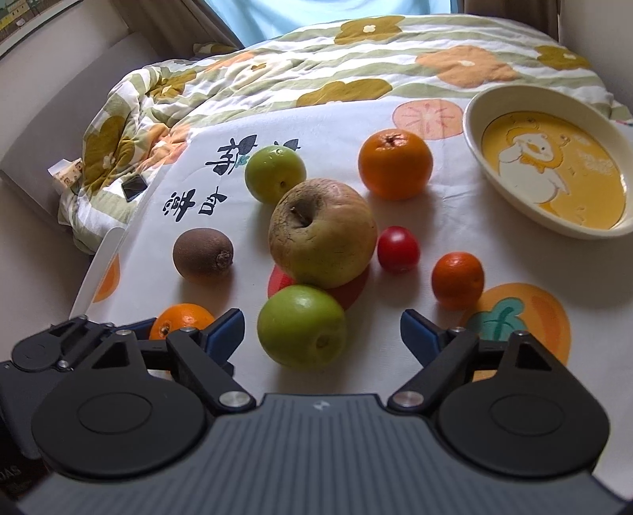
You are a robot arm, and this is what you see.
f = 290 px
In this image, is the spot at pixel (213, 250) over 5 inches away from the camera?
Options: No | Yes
Yes
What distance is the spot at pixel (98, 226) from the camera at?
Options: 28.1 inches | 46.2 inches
28.1 inches
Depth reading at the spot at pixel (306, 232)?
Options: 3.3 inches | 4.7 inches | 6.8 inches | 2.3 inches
6.8 inches
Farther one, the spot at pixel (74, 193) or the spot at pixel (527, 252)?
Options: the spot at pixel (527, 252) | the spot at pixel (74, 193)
the spot at pixel (74, 193)
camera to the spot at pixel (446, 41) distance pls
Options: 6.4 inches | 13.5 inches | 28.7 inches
28.7 inches
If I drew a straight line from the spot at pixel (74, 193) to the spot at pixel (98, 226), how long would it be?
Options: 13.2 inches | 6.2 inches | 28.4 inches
13.2 inches
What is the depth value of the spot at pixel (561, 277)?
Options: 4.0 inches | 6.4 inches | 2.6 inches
6.4 inches
